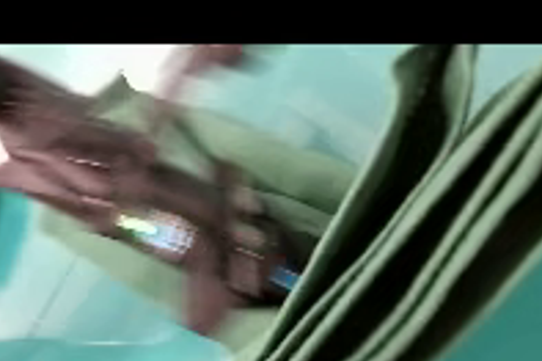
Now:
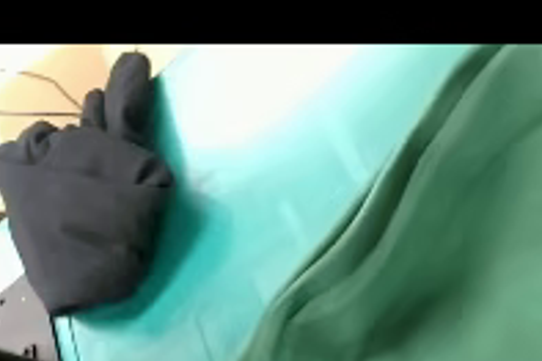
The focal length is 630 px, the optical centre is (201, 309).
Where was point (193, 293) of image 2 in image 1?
[6, 239]
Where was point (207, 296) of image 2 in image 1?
[13, 235]
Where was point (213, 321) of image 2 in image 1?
[21, 248]
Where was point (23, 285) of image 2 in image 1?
out of view
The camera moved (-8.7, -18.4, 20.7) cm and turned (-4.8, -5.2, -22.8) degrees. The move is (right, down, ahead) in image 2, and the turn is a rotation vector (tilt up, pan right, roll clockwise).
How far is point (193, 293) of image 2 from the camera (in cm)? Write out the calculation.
Same point in image 1: (6, 239)
Lens distortion: small
Without the rotation = (6, 239) rotated by (4.8, 5.2, 22.8) degrees = (115, 129)
Parallax in y = 129 - 293 = -164 px
Pixels from centre = 129 - 309 = -180 px
Depth = (focal length × move down - pixels from centre × move ahead) / parallax = (630 × (-18.4) - (-180) × 20.7) / (-164) = (-11592 - (-3726)) / (-164) = -7866 / (-164) = 48.0 cm
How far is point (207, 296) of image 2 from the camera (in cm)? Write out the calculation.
Same point in image 1: (13, 235)
Lens distortion: small
Without the rotation = (13, 235) rotated by (4.8, 5.2, 22.8) degrees = (123, 128)
Parallax in y = 128 - 296 = -168 px
Pixels from centre = 128 - 309 = -181 px
Depth = (focal length × move down - pixels from centre × move ahead) / parallax = (630 × (-18.4) - (-181) × 20.7) / (-168) = (-11592 - (-3746.7)) / (-168) = -7845.3 / (-168) = 46.7 cm
